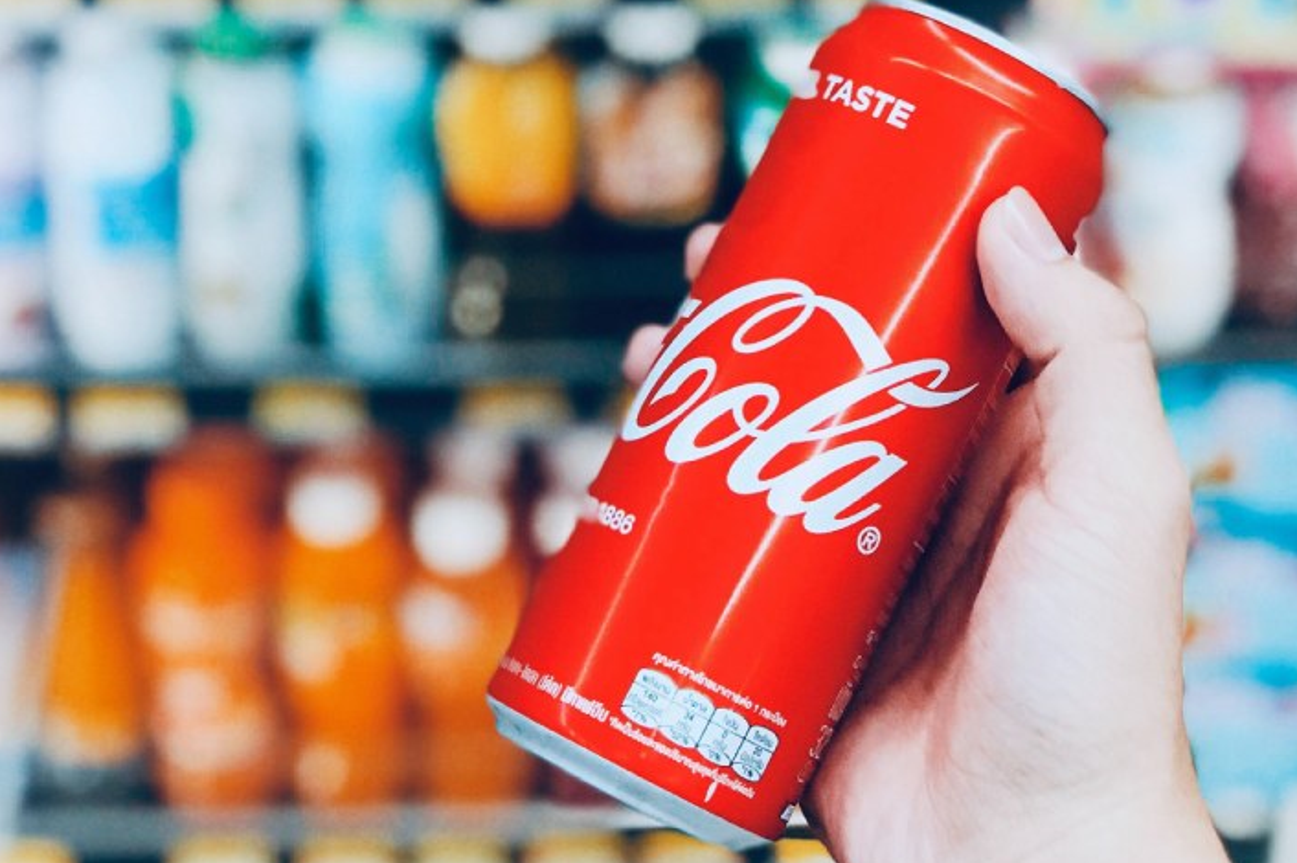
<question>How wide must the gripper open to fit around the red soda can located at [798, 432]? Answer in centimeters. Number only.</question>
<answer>5.5</answer>
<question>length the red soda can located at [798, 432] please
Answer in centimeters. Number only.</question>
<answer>15.1</answer>
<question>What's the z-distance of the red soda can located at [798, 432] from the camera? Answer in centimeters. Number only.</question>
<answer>39.6</answer>
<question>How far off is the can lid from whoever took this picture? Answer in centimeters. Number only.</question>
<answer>40.0</answer>
